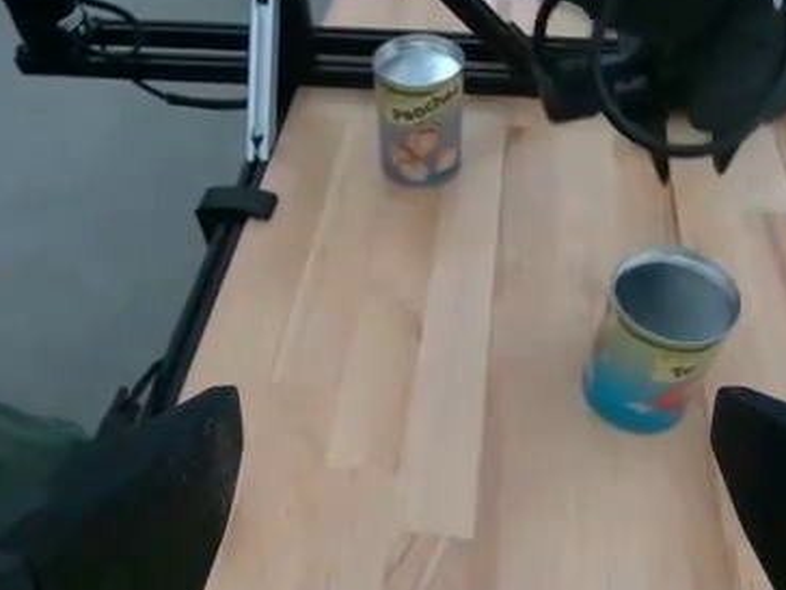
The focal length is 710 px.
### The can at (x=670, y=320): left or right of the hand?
right

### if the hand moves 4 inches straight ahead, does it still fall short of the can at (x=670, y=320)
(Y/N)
Y

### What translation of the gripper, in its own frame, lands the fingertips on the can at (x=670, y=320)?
right: 4.6 inches, down: 3.4 inches and forward: 9.6 inches

